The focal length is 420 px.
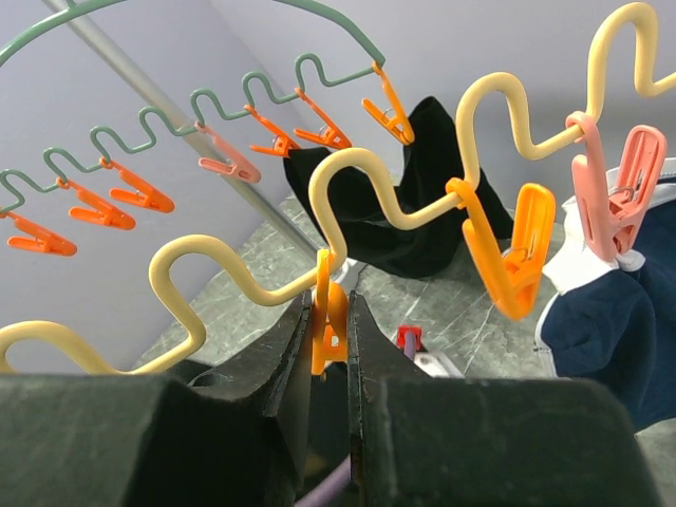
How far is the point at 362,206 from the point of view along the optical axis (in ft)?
1.455

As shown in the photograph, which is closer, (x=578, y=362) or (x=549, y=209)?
(x=549, y=209)

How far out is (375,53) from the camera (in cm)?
35.3

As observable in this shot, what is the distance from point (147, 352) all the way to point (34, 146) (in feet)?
1.423

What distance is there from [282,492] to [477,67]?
41.3cm

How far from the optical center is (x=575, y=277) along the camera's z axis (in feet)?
0.614

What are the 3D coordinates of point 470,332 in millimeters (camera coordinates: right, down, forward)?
(143, 93, 477)

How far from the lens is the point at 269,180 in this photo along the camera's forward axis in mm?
890

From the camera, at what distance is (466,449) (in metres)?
0.030

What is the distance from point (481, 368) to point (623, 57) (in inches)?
12.16

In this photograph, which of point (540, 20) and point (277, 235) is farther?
point (277, 235)

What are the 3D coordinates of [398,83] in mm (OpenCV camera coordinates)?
(66, -210, 519)

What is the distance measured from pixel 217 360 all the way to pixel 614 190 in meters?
0.662

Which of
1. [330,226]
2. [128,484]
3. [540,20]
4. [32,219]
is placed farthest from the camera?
[32,219]

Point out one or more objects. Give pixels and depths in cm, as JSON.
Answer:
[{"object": "orange clip", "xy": [330, 301], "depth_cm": 13.6}, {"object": "navy white-trimmed garment", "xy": [602, 306], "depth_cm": 18.2}]

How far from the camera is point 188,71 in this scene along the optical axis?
2.437ft

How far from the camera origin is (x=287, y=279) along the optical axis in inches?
28.68

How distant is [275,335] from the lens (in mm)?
101
